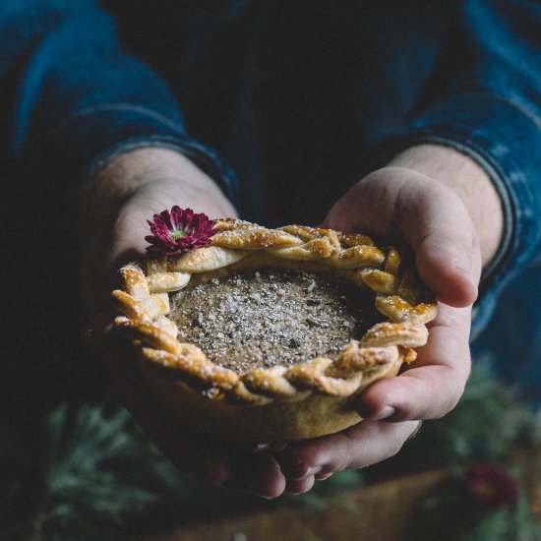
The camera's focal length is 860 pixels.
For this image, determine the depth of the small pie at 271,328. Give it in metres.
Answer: roughly 0.347 metres
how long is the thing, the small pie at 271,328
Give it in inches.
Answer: roughly 4.9 inches
